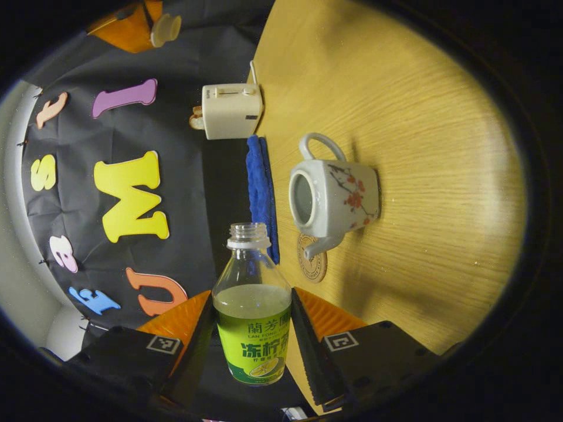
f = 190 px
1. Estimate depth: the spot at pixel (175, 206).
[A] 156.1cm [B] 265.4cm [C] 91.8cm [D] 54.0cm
D
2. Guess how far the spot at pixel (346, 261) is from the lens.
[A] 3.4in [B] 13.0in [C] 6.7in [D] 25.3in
C
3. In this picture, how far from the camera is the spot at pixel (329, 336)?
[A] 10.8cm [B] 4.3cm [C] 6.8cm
C
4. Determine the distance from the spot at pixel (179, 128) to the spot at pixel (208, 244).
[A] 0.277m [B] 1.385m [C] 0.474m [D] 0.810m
C
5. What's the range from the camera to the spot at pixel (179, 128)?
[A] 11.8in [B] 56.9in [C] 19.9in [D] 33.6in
C
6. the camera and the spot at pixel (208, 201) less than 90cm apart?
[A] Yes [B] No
A
